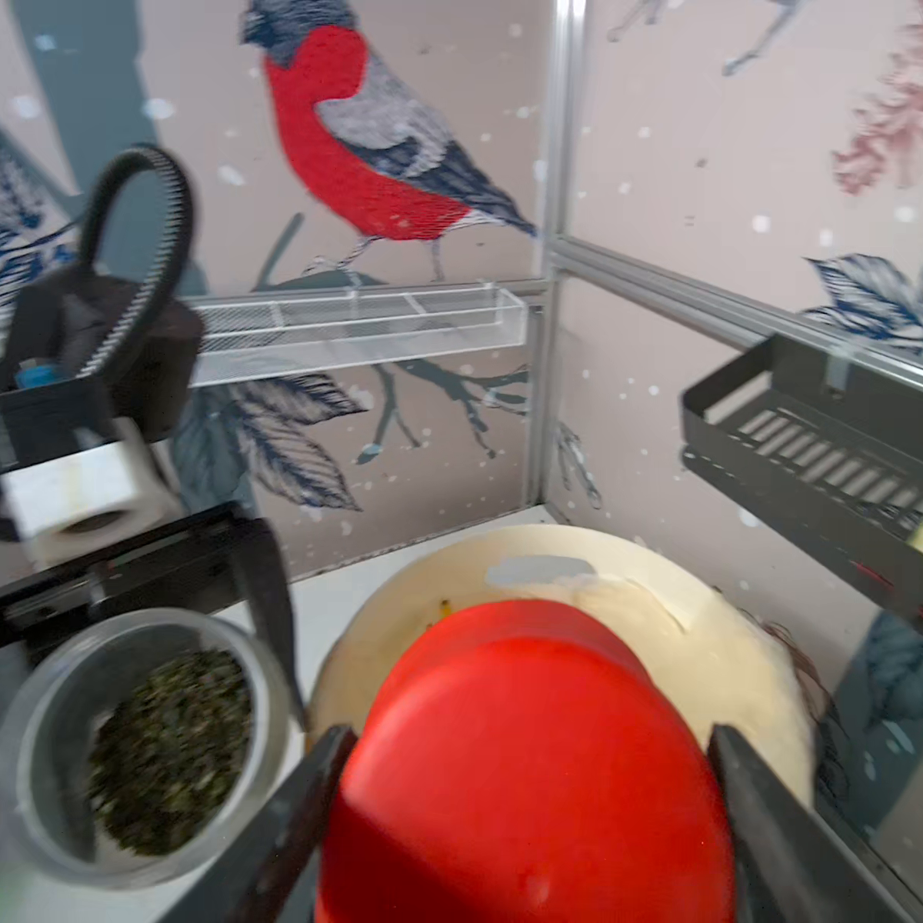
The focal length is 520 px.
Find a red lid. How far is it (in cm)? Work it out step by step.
Position in the image: (527, 799)
Endpoints: (348, 762), (707, 762)
Size in pixels = 707 − 348 = 359 px
Real size ≈ 5.4 cm
Depth = focal length × real size ÷ size in pixels = 520 × 5.4 ÷ 359 = 7.8 cm
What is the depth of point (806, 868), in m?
0.063
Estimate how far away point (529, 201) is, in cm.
74.1
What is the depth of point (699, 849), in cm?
7.6
